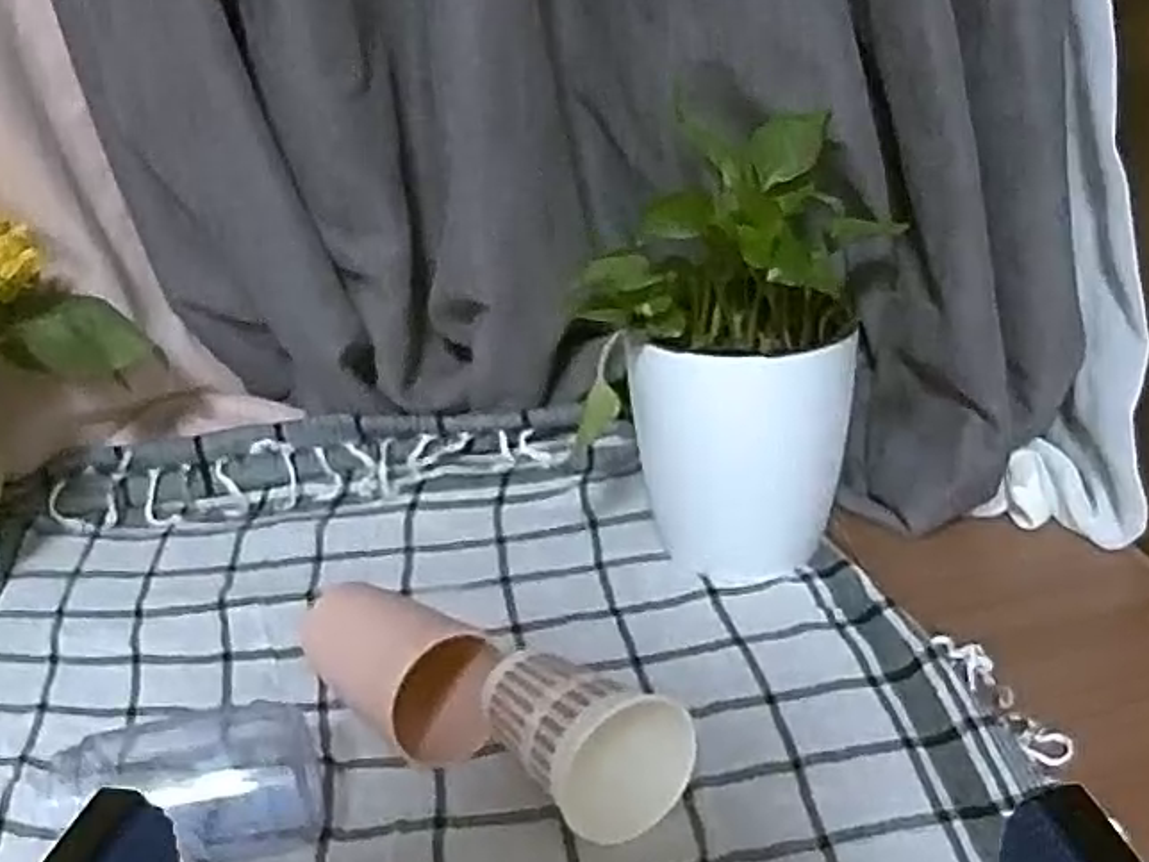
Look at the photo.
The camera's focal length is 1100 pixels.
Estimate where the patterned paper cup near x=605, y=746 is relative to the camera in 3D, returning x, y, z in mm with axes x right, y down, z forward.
8, 109, 470
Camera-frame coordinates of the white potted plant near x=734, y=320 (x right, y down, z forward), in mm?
85, -101, 627
